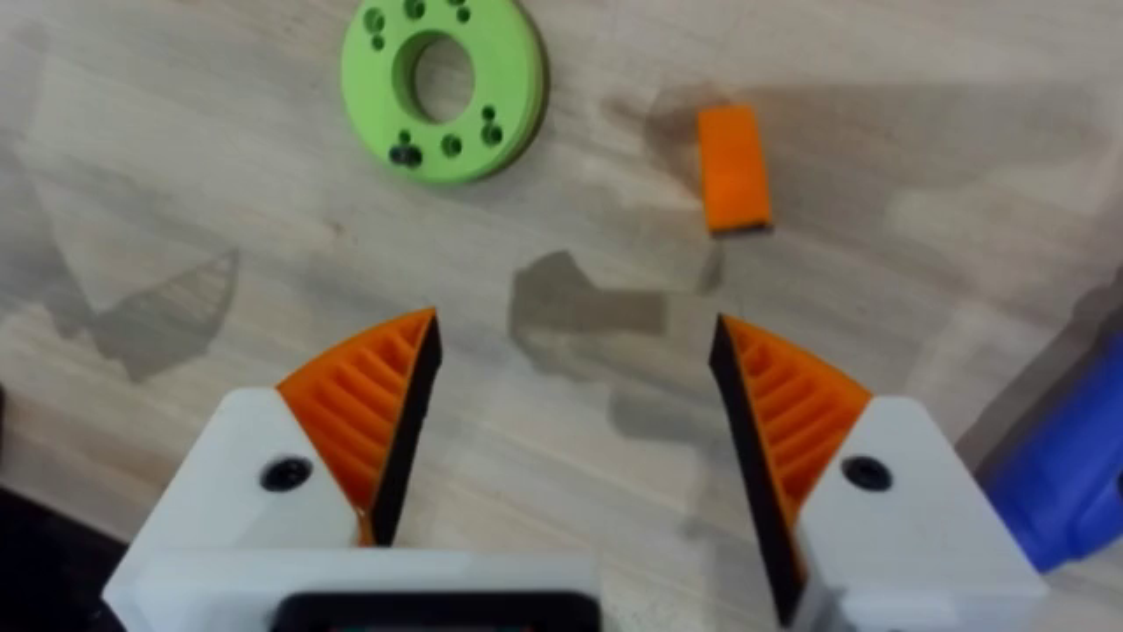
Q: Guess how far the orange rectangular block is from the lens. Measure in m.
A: 0.21
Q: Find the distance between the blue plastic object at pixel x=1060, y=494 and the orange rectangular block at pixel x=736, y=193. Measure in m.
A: 0.19
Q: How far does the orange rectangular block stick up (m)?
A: 0.09
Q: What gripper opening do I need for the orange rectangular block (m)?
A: 0.02
